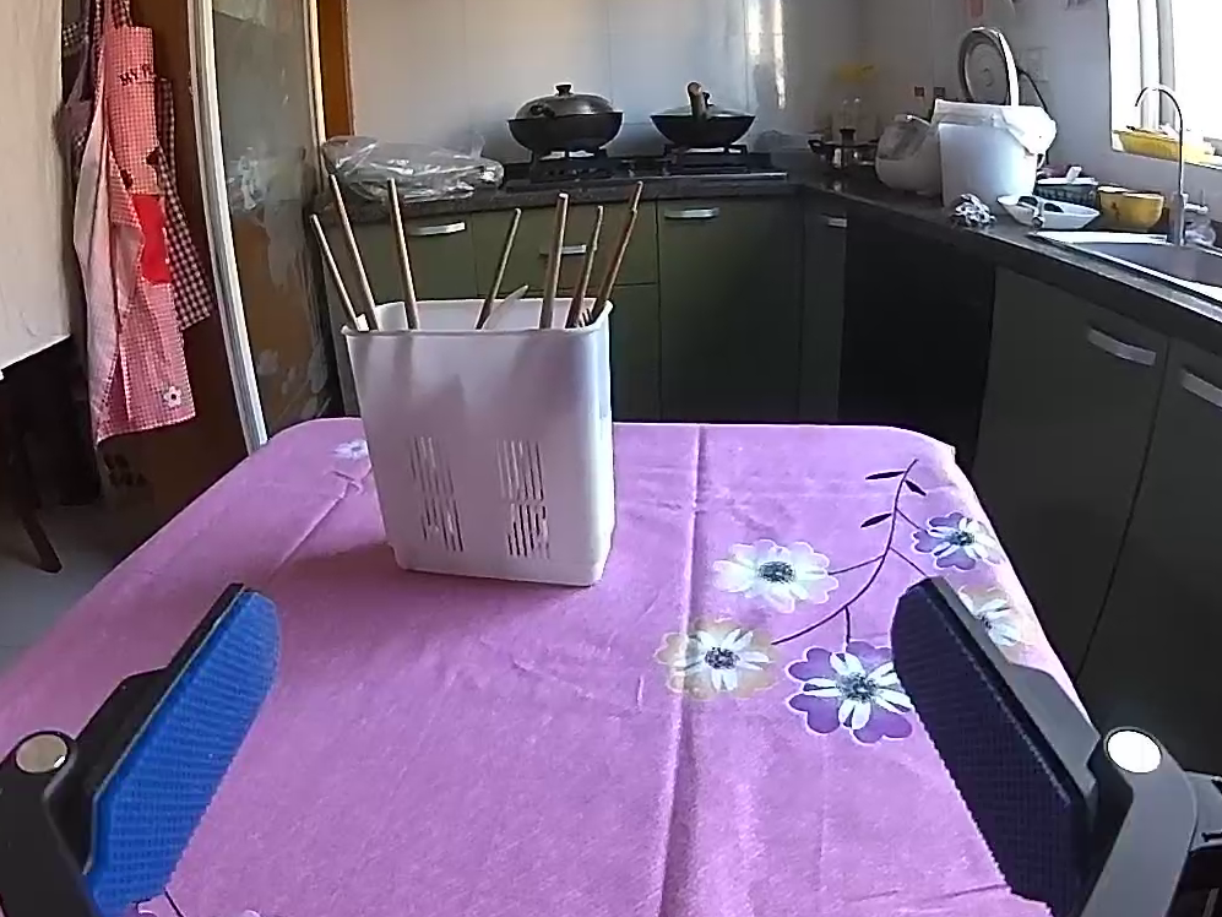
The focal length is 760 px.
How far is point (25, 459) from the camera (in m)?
1.906
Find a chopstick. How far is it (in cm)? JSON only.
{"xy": [573, 321], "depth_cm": 40.6}
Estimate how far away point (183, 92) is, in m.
1.188
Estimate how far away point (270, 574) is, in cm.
45.5
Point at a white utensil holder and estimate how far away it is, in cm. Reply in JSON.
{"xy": [484, 426], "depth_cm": 40.1}
